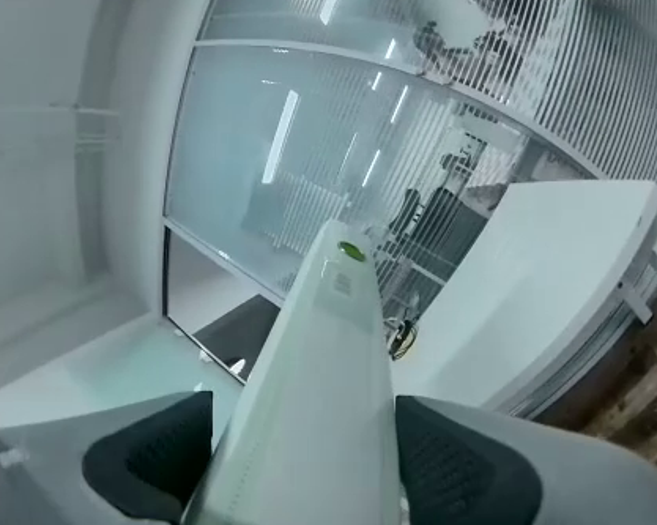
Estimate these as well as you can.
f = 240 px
Query: Checking: how far is pixel (x=415, y=193) from my camera right now? Measure in cm. A rough figure will do.
Result: around 80 centimeters
Query: How much distance lies between pixel (x=415, y=193) and pixel (x=167, y=253), point to point? Measure in cm. A rough figure will do.
Result: around 157 centimeters
Query: Camera-to-board at (x=315, y=418) range? Measure in cm. A rough figure will do.
Result: around 7 centimeters
Query: What's the distance from my viewpoint to pixel (x=375, y=387)? Measure in cm. A rough figure will do.
Result: around 9 centimeters
Query: How far from pixel (x=372, y=372) is the board at (x=315, y=418)? Measure in cm. A rough figure will do.
Result: around 3 centimeters
Query: How far back from the lens is pixel (x=372, y=372)? Measure in cm. A rough figure will do.
Result: around 9 centimeters
Query: How far does the camera sit from pixel (x=109, y=232)? Measure in cm. A rough figure will do.
Result: around 160 centimeters
Query: So how far away from us is pixel (x=333, y=383) in this picture? Measure in cm. A rough figure will do.
Result: around 8 centimeters
